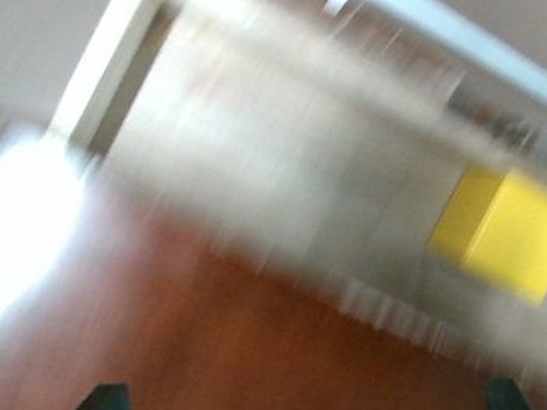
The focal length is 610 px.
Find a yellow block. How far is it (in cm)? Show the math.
Pixel: (505, 228)
Edges: (481, 278), (532, 180)
Size in the image = sqrt((532 - 481)^2 + (278 - 180)^2) = 110 px
Physical size: about 5.5 cm
Distance from the camera = focal length * physical size / size in the image = 610 * 5.5 / 110 = 30.5 cm
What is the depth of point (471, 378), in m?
0.253
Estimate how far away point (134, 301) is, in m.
0.221
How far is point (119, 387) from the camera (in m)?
0.147
